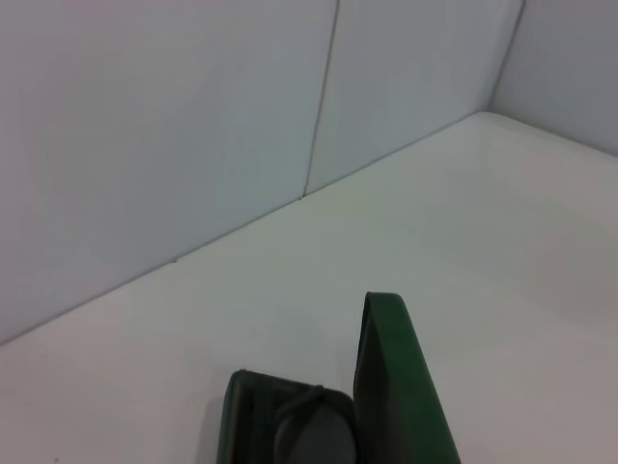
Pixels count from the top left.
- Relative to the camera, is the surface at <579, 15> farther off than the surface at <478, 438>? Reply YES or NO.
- YES
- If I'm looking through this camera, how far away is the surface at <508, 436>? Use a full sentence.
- The surface at <508, 436> lies at roughly 306 mm from the camera.
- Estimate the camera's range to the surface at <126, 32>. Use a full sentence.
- The camera sees the surface at <126, 32> at a depth of 266 mm.
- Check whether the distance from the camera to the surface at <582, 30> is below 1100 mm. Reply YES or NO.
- YES
